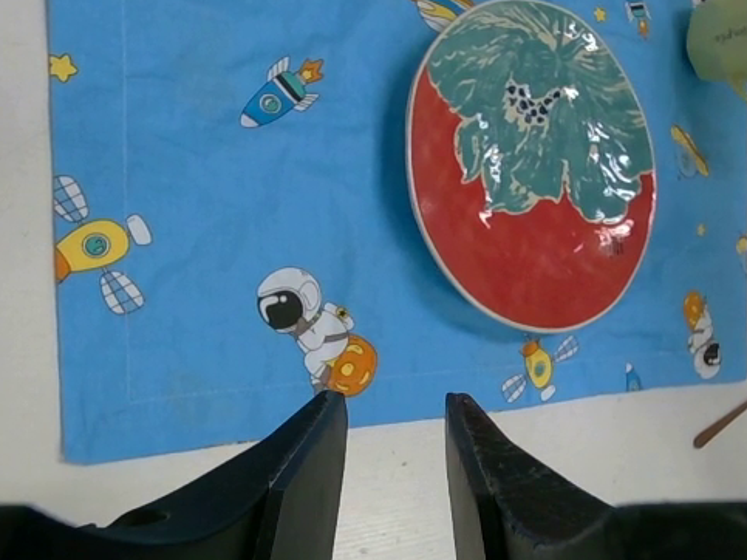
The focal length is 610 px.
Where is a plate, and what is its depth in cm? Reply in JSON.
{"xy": [529, 143], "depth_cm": 40.2}
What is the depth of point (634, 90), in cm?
46.3
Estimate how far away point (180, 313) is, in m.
0.299
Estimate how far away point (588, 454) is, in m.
0.455
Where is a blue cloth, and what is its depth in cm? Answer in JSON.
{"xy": [166, 44], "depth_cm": 29.1}
